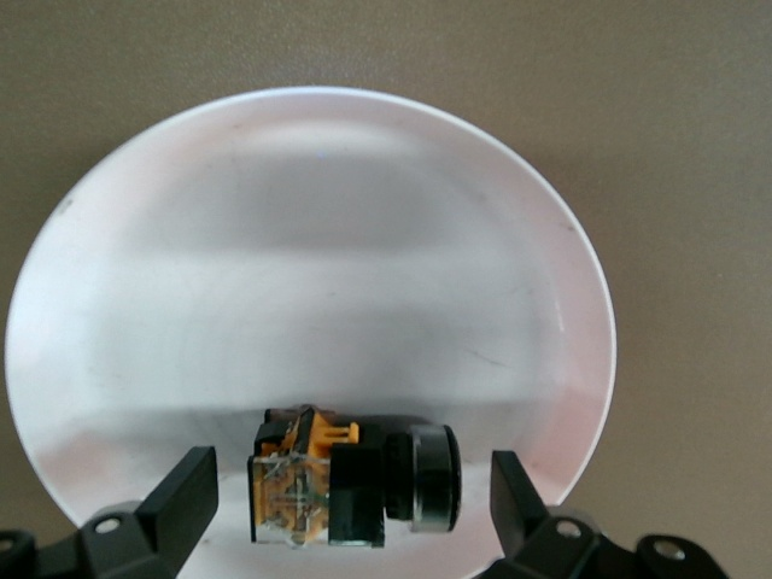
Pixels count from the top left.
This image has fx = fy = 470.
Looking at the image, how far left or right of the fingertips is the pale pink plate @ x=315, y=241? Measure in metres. About 0.012 m to the left, I think.
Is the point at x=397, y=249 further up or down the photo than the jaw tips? The point at x=397, y=249 is further up in the photo.
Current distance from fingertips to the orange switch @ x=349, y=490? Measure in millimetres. The orange switch @ x=349, y=490 is 20 mm away.
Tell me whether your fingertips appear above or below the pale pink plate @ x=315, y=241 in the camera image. In the camera image, the fingertips are below the pale pink plate @ x=315, y=241.
